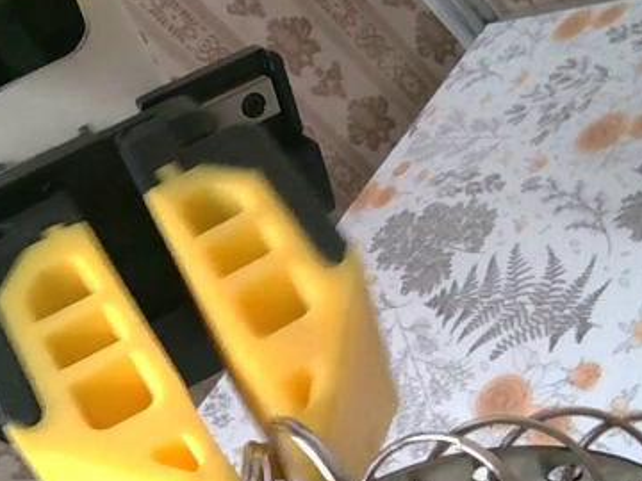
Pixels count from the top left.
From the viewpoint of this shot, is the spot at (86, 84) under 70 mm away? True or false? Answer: False
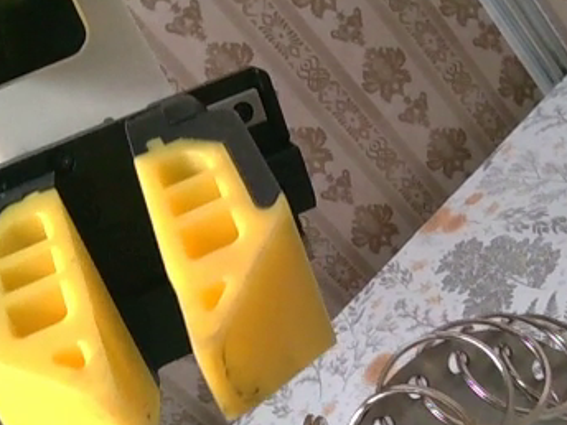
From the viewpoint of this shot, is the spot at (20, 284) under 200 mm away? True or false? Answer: True
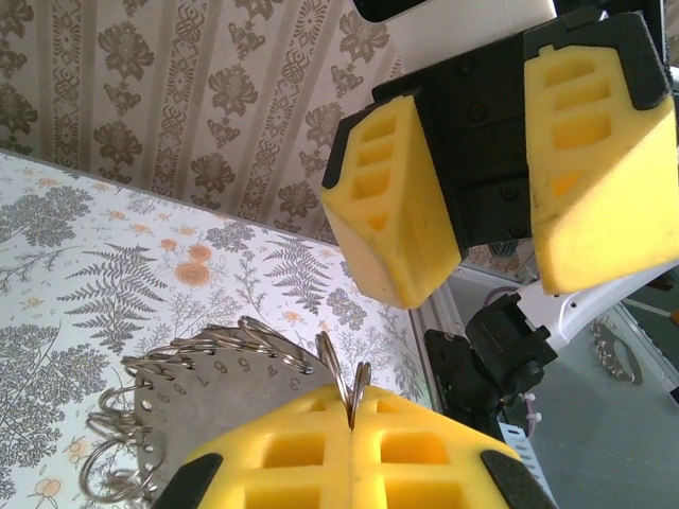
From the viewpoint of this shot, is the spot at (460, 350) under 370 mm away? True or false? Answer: False
